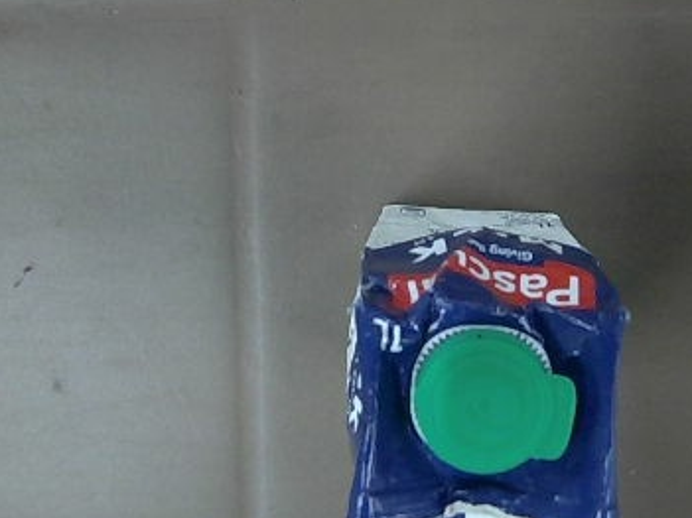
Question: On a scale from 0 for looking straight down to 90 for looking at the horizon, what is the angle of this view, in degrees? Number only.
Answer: 11

